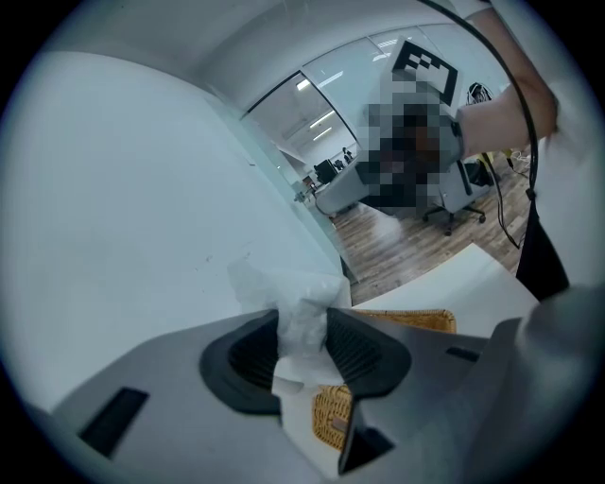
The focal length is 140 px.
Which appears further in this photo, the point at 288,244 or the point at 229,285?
the point at 288,244

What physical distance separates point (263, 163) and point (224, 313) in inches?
38.43

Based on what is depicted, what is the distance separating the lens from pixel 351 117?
4.086ft

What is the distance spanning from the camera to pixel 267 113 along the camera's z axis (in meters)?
2.970

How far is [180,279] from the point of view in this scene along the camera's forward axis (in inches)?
9.72

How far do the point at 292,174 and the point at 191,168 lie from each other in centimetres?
99.6

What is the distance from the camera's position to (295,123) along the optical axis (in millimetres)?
3921

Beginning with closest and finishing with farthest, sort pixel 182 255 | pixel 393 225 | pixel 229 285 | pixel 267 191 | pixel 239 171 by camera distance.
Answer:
1. pixel 182 255
2. pixel 229 285
3. pixel 239 171
4. pixel 267 191
5. pixel 393 225

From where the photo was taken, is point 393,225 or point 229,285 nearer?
point 229,285

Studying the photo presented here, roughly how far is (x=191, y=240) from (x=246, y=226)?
0.242 m

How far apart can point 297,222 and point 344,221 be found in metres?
1.696

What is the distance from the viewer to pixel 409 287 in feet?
0.837

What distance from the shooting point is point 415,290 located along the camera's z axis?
240 mm

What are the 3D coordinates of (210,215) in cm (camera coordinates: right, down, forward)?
(-29.5, -8.1, 40.6)

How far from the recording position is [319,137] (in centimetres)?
440.1

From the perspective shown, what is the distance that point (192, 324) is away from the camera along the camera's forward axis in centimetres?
22.2

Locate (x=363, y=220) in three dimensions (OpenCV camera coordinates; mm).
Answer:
(942, -301, 2082)
